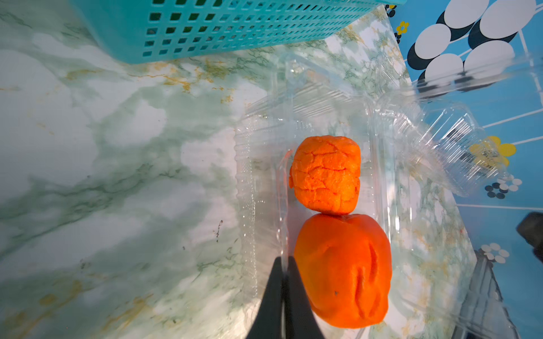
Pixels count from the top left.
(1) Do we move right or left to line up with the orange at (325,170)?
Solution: right
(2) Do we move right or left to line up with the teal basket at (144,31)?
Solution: left
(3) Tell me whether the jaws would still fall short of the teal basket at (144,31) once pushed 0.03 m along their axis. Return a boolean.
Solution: true
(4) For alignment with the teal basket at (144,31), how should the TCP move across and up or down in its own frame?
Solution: left by 0.079 m and up by 0.100 m
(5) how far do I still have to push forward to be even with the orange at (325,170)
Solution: 0.064 m
